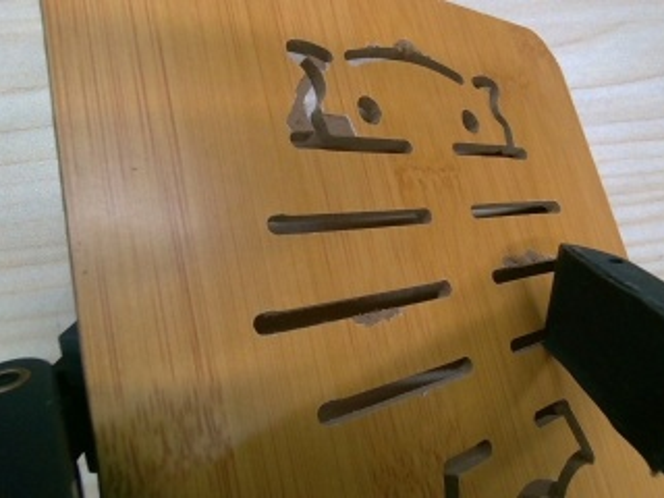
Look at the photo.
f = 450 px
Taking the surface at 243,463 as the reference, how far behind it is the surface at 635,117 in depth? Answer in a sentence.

Relative to the surface at 243,463, the surface at 635,117 is further back by 79 mm.

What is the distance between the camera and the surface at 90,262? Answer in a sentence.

The surface at 90,262 sits 67 mm from the camera.

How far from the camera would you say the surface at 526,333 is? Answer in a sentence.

The range from the camera to the surface at 526,333 is 94 mm.

